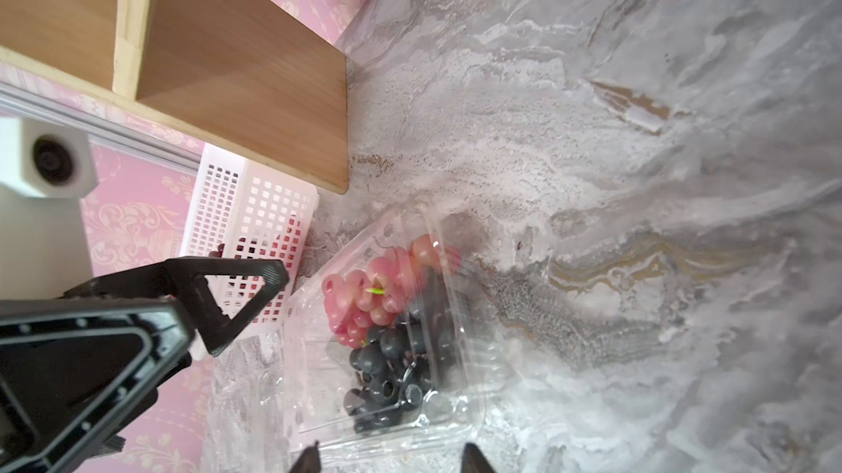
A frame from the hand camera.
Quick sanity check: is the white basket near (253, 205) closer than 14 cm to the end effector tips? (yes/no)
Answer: No.
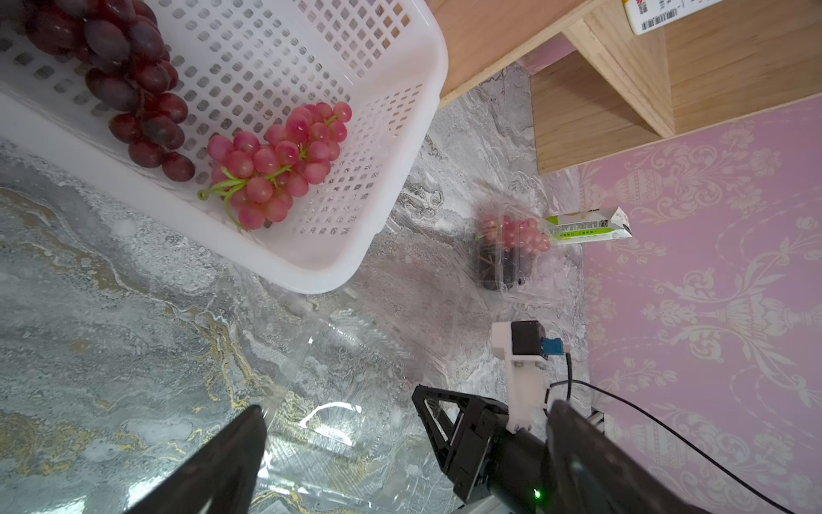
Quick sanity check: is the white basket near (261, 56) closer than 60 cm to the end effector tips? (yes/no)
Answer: Yes.
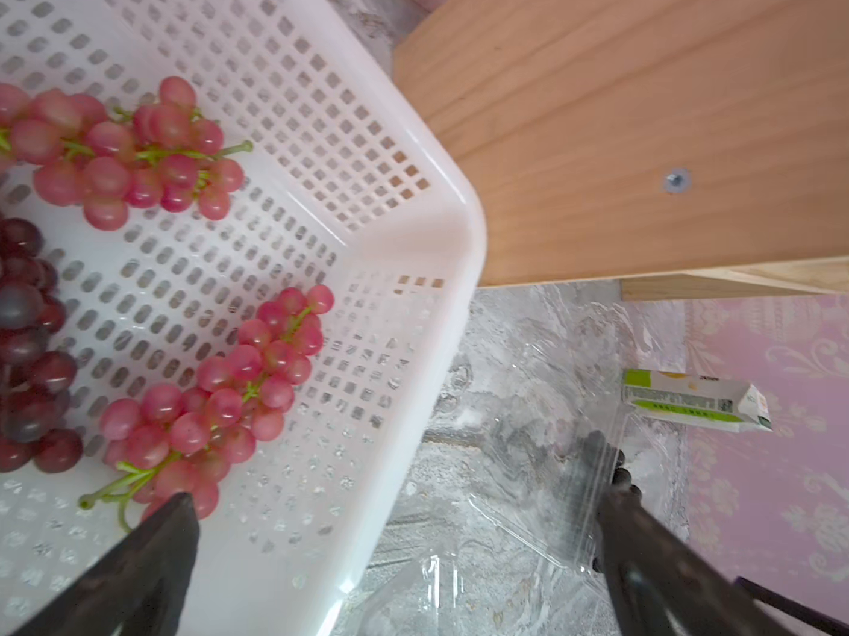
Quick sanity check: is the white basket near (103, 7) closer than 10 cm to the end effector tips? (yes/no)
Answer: No.
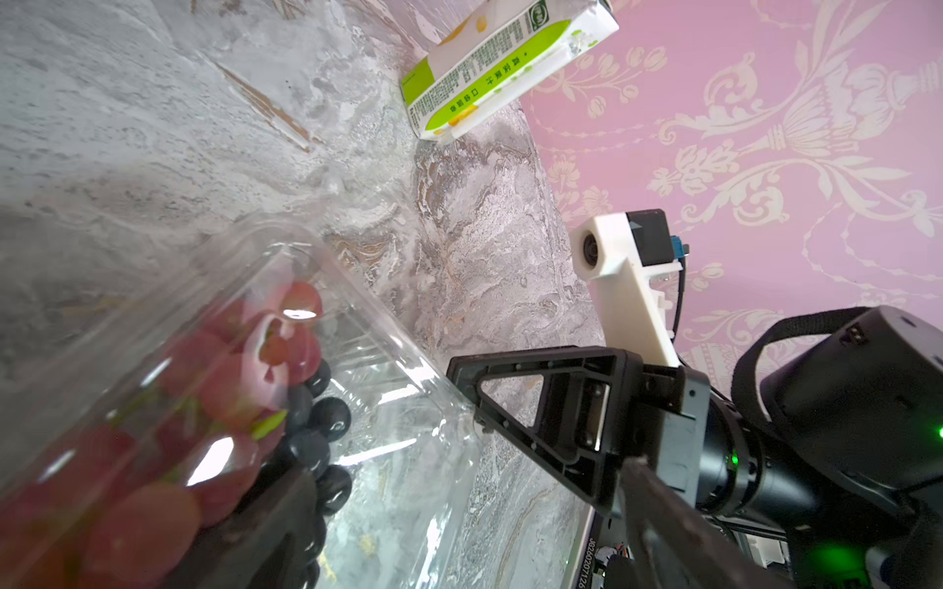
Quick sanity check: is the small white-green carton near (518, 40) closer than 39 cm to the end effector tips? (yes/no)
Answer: Yes.
